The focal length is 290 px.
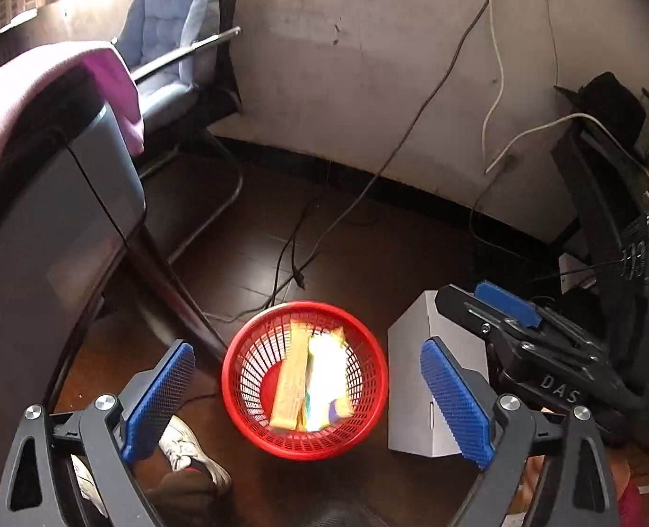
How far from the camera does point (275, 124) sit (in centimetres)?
89.0

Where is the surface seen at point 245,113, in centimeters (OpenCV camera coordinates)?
(-26.4, -51.3, 87.0)

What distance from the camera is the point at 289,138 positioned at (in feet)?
3.035

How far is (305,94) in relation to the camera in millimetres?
776

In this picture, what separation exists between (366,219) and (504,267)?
60.4 cm

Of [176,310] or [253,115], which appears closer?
[176,310]

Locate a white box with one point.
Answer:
[416,376]

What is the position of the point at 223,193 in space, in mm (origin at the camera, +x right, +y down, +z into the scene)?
(-366, -254, 994)

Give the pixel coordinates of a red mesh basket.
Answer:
(255,360)

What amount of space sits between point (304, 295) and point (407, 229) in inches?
18.01

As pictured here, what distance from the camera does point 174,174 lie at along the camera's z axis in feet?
3.338

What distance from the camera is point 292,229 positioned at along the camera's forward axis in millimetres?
959

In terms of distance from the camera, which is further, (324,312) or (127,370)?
(127,370)

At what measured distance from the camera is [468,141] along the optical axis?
0.759 metres

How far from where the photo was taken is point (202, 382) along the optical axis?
67.6 cm

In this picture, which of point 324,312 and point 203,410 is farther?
point 203,410

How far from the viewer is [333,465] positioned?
0.619m

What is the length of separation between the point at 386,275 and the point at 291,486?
69.0 cm

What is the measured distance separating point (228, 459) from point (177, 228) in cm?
73.5

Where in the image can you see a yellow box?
[290, 383]
